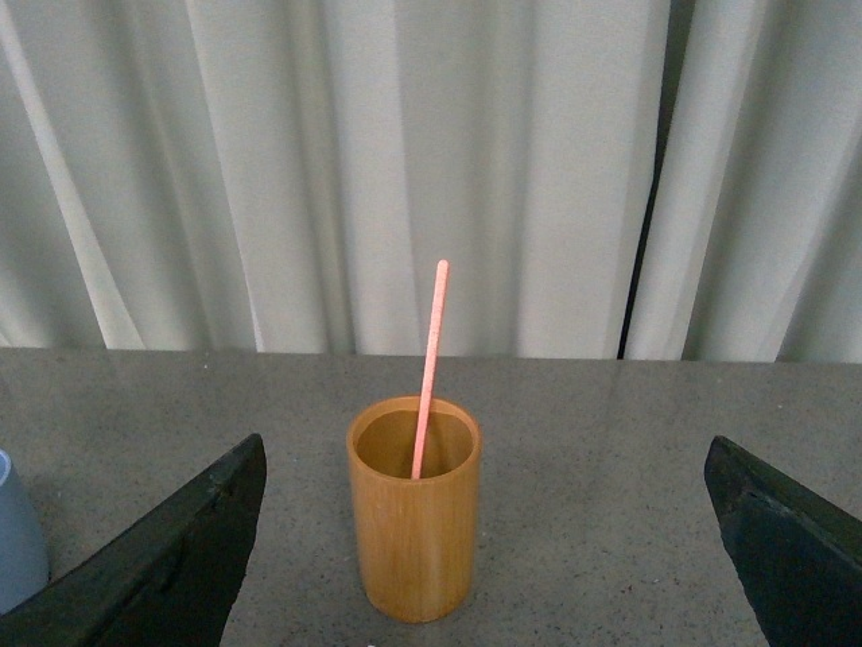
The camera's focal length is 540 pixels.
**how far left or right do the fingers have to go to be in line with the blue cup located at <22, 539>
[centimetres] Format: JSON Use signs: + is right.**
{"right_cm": -28.8}

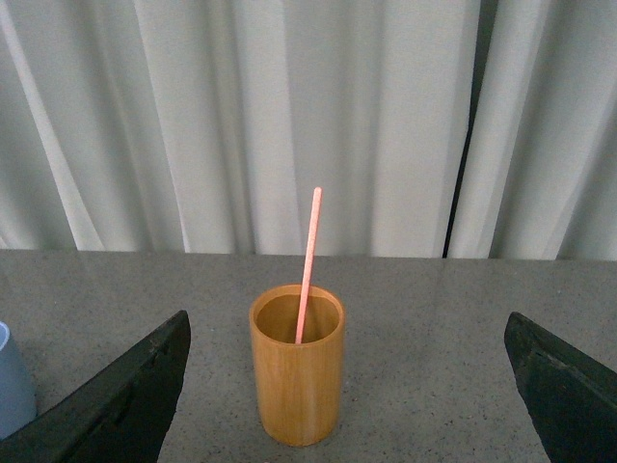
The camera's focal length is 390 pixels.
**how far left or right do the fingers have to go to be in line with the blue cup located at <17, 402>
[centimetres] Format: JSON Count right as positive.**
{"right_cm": -28.8}

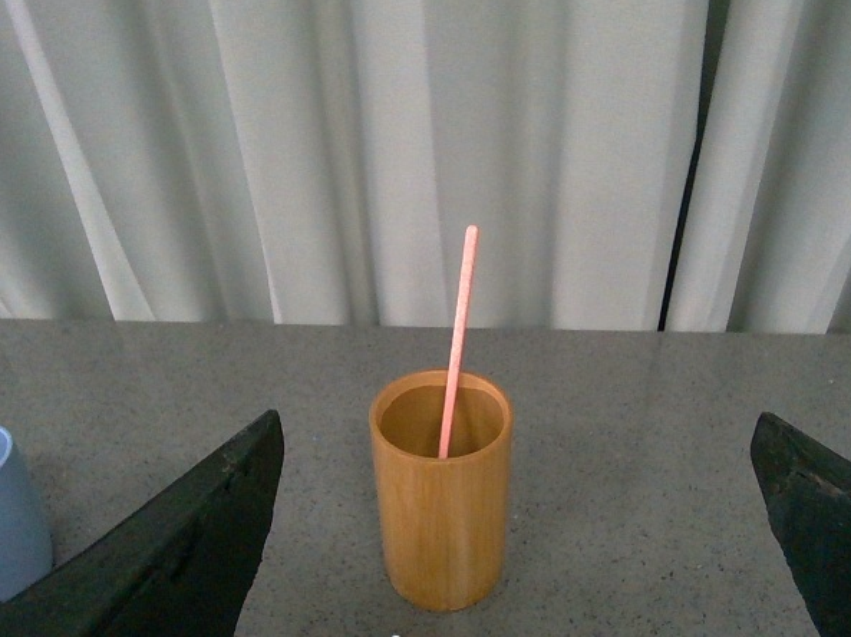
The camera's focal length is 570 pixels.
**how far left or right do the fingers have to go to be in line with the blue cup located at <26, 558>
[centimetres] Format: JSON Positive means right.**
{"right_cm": -29.0}

